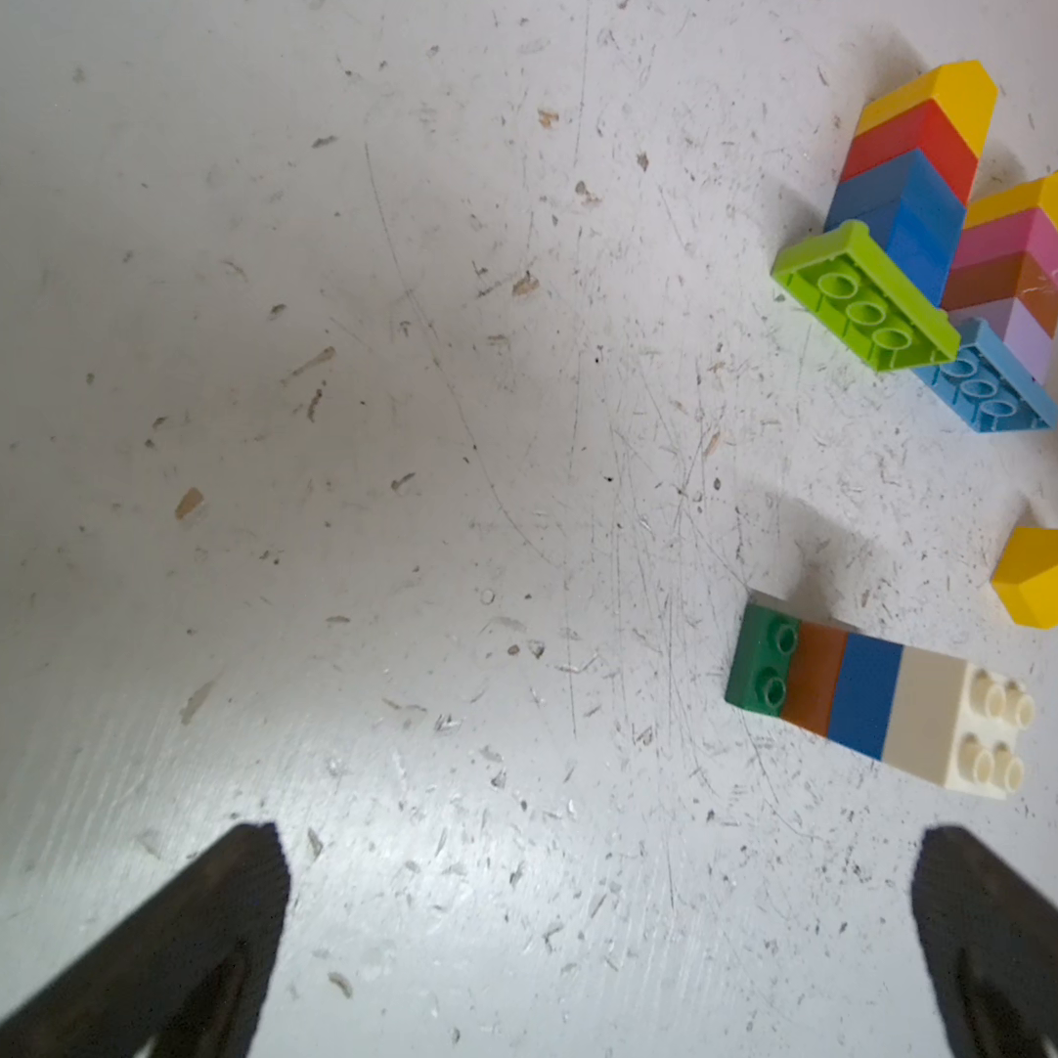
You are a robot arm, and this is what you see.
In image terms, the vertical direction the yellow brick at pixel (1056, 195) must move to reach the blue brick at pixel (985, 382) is down.
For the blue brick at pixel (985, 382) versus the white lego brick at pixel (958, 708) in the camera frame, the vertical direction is up.
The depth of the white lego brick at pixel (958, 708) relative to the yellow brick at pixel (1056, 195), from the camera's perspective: closer.
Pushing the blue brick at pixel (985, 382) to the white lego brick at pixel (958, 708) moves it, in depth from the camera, closer
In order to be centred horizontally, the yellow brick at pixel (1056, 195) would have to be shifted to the left.
